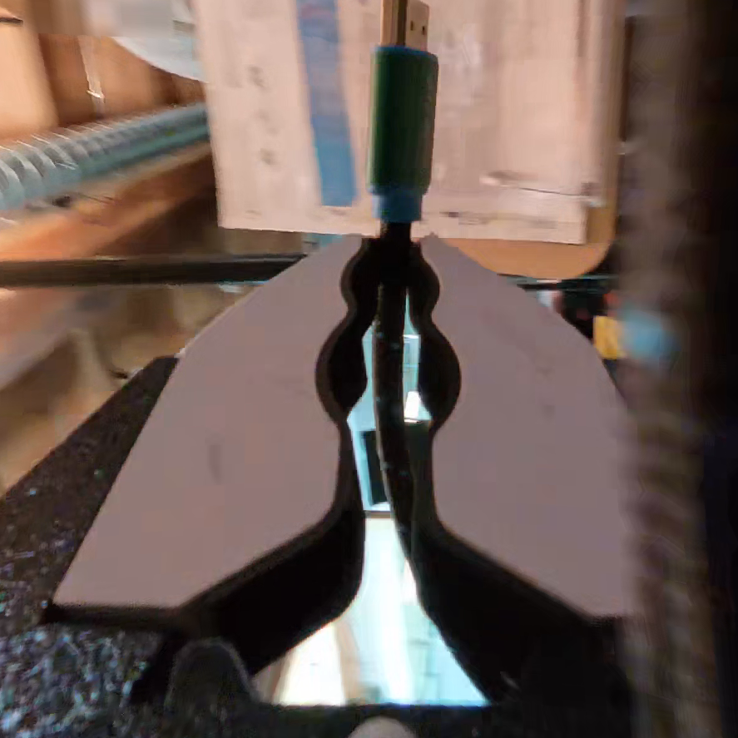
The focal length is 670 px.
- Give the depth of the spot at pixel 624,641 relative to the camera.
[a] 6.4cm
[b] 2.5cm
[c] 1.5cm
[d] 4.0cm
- [a] 6.4cm
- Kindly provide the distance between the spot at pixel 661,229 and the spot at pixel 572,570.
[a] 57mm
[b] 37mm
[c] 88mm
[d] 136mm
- [b] 37mm
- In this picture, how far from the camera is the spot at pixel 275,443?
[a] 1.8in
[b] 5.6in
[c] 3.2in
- [c] 3.2in
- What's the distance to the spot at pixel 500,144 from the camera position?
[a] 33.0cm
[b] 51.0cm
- [b] 51.0cm
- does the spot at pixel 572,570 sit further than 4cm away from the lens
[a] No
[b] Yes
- [b] Yes
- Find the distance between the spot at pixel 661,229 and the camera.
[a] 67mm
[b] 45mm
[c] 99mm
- [b] 45mm
